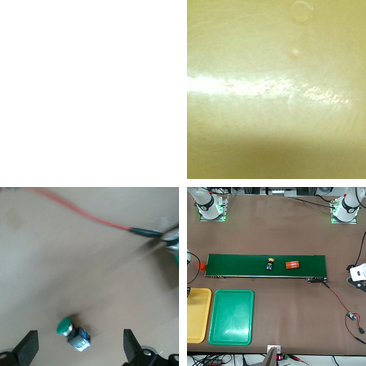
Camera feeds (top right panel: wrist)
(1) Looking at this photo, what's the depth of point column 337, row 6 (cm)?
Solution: 24.1 centimeters
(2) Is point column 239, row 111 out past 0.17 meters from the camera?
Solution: yes
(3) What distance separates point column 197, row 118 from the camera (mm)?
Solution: 234 millimeters
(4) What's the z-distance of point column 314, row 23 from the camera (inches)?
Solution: 9.4 inches
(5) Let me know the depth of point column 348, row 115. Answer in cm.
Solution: 23.5 centimeters
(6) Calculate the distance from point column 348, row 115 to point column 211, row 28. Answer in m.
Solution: 0.109 meters
